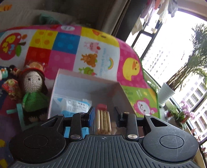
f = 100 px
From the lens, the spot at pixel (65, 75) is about two hundred fifty-four millimetres away.
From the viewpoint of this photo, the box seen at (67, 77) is two hundred fifty-eight millimetres away.
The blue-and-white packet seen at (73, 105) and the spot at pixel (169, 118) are one thousand seven hundred eighty-six millimetres apart.
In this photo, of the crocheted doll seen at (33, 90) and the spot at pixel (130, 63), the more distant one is the spot at pixel (130, 63).
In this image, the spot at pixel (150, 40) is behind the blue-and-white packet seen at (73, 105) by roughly two thousand one hundred nineteen millimetres.
